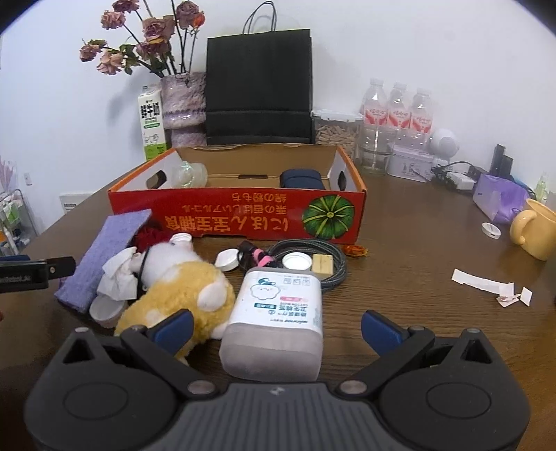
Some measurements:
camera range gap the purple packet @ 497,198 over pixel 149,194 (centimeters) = 7.5
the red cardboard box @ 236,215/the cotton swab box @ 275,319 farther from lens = red cardboard box
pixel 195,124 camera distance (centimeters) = 58.1
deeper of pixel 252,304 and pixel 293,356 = pixel 252,304
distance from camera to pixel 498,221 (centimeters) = 36.9
